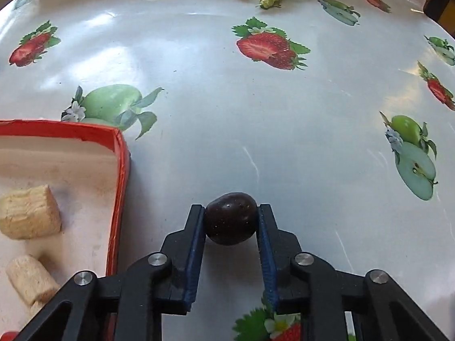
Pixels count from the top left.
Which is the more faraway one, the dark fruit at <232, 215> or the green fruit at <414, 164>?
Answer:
The green fruit.
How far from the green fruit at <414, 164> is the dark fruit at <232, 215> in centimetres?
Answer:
18 cm.
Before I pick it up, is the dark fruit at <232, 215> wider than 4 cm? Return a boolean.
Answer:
False
